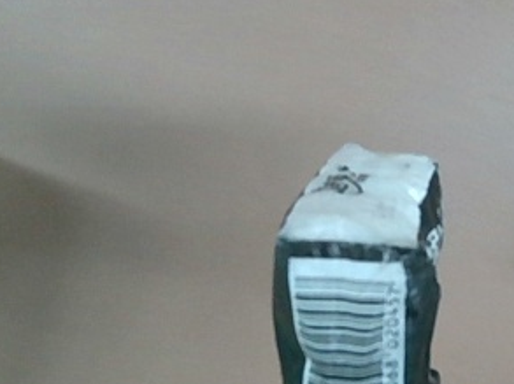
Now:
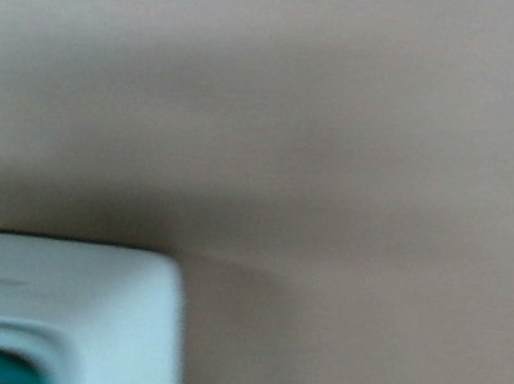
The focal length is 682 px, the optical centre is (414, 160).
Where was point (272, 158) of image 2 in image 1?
[86, 72]
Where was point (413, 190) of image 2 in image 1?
[212, 126]
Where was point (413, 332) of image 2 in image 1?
[187, 263]
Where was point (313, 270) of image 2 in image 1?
[102, 187]
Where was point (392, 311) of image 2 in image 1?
[170, 239]
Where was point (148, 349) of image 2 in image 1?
out of view
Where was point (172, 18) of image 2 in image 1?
out of view
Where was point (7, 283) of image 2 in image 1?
out of view
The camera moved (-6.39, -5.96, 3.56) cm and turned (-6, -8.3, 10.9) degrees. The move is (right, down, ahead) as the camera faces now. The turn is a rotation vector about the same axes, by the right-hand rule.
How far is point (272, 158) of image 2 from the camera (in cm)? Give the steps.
Same point in image 1: (86, 72)
Lens distortion: small
Without the rotation = (86, 72) rotated by (6, 8.3, -10.9) degrees = (180, 58)
Shift in y = 58 − 158 = -100 px
Pixels from centre = 58 − 160 = -102 px
Depth = (focal length × move down − pixels from centre × move ahead) ÷ shift = (682 × (-5.96) − (-102) × 3.56) ÷ (-100) = (-4064.72 − (-363.12)) ÷ (-100) = -3701.6 ÷ (-100) = 37.0 cm
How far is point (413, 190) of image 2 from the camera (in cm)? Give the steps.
Same point in image 1: (212, 126)
Lens distortion: small
Without the rotation = (212, 126) rotated by (6, 8.3, -10.9) degrees = (305, 85)
Shift in x = 305 − 413 = -108 px
Pixels from centre = 305 − 414 = -109 px
Depth = (focal length × move right − pixels from centre × move ahead) ÷ shift = (682 × (-6.39) − (-109) × 3.56) ÷ (-108) = (-4357.98 − (-388.04)) ÷ (-108) = -3969.94 ÷ (-108) = 36.8 cm
